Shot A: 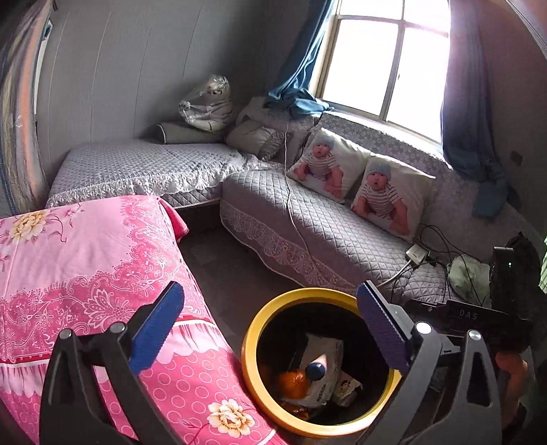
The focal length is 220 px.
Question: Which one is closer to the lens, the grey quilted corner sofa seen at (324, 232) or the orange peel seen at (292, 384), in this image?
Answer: orange peel

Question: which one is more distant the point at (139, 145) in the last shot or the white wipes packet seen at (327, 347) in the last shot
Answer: point at (139, 145) in the last shot

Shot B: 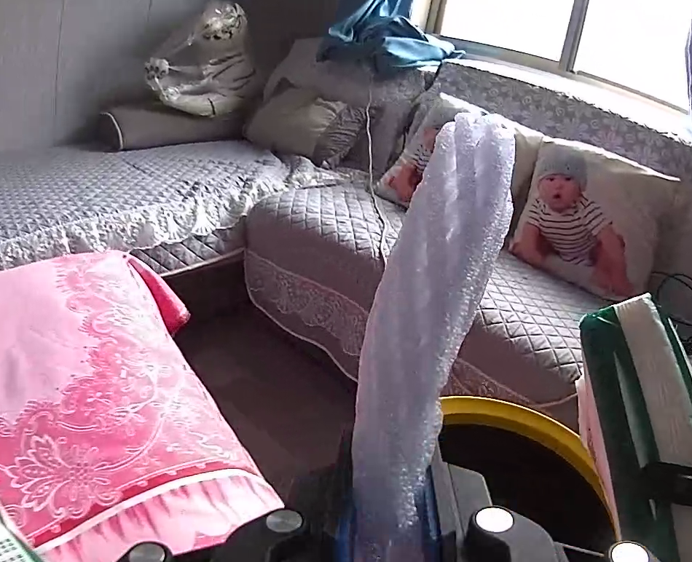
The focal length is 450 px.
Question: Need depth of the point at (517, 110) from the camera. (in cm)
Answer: 127.7

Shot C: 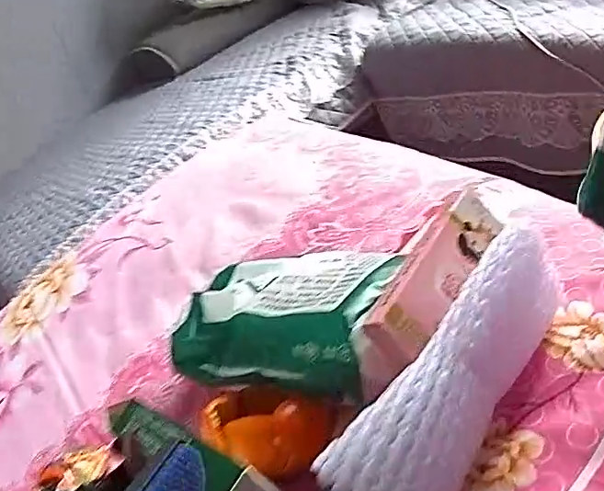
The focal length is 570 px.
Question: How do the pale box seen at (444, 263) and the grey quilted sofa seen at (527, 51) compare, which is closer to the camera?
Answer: pale box

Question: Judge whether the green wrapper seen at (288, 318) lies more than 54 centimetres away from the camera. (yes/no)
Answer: no

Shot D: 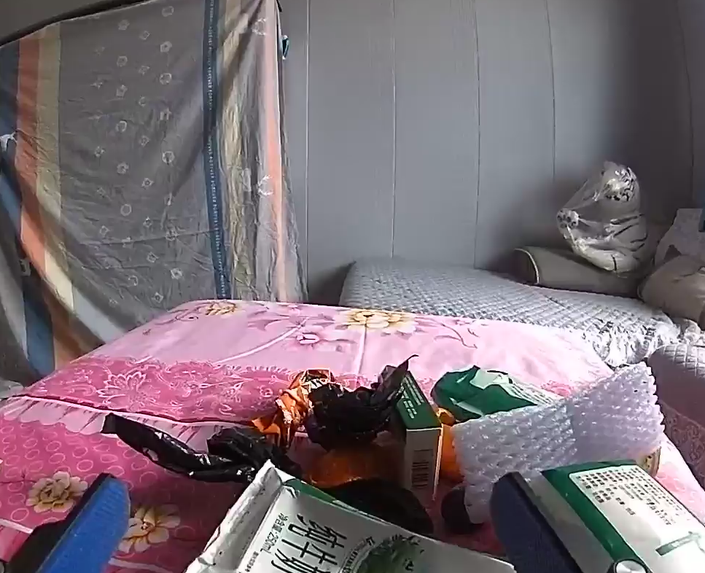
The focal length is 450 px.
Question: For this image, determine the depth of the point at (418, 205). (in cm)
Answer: 205.6

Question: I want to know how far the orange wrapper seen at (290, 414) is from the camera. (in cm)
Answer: 32.6

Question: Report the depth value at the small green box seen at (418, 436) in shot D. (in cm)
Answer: 26.8

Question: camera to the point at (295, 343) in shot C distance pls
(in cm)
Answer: 27.6

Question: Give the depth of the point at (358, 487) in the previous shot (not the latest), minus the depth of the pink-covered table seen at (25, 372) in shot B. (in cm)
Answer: -11.4

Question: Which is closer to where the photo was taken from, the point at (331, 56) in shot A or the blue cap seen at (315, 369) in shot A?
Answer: blue cap seen at (315, 369) in shot A

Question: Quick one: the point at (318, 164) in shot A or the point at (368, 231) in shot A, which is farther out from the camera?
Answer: point at (318, 164) in shot A

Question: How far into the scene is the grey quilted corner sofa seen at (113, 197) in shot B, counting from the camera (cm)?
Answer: 102.6

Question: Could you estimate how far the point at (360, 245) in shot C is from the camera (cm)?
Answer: 40.3

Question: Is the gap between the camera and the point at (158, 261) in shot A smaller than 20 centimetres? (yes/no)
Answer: no

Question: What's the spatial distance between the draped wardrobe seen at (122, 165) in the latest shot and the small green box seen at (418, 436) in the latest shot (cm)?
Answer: 160.0

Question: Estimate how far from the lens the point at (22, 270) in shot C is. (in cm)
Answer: 99.8

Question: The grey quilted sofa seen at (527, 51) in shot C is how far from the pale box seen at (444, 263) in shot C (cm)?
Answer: 83.8

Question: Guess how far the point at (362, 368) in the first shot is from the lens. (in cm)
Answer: 31.8

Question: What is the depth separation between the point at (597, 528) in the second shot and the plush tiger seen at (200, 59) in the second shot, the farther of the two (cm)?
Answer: 125.6

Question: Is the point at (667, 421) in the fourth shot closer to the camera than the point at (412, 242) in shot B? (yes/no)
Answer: no

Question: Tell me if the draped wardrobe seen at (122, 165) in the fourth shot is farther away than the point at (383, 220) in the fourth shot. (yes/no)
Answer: no

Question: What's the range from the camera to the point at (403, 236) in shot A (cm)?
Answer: 92.2

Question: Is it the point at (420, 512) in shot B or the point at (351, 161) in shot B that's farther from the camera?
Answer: point at (351, 161) in shot B

